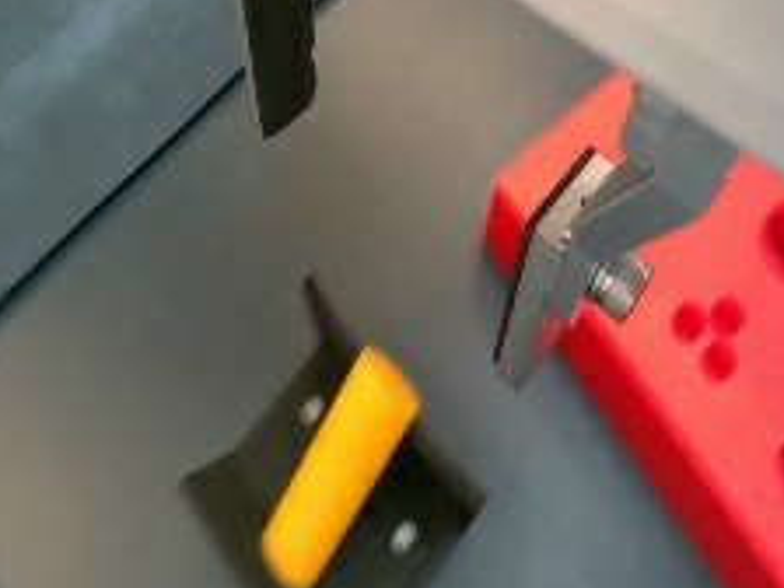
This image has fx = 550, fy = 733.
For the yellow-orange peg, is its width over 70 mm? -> no
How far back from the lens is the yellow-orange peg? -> 251 mm
